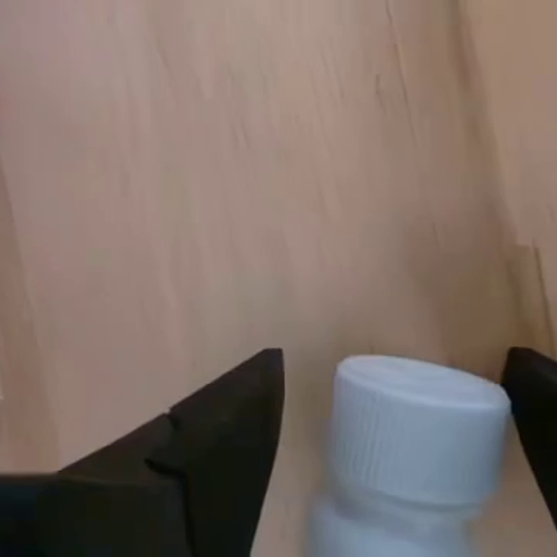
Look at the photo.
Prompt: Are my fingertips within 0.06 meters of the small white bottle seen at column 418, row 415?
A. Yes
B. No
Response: A

